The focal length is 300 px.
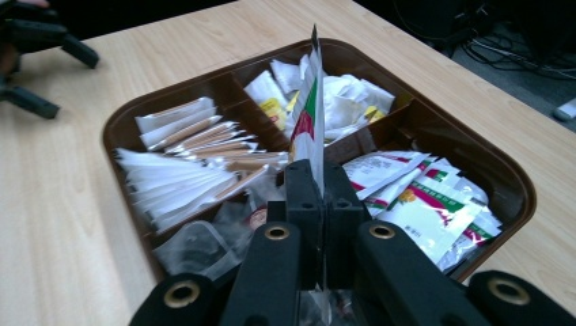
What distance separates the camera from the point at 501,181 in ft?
0.75

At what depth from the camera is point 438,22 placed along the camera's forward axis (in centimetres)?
139.8

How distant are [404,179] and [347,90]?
10.8 centimetres

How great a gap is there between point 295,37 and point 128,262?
0.36 metres

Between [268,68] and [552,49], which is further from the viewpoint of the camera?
[552,49]

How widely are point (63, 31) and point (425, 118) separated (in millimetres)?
415

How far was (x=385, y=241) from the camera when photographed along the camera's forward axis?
67 mm

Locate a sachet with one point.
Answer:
(309, 116)

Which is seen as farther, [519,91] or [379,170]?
[519,91]

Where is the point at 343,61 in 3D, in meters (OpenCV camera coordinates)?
(0.061, -0.111, 0.323)

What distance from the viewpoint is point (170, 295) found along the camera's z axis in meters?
0.06

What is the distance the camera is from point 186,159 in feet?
0.77

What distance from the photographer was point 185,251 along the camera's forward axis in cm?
18.2

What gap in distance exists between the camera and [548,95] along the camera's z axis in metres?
1.41

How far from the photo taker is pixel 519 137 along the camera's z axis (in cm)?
32.4

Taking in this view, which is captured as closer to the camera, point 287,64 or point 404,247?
point 404,247

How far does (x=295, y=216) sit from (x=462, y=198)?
18.2cm

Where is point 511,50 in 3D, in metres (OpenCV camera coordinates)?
(1.227, -0.613, 1.605)
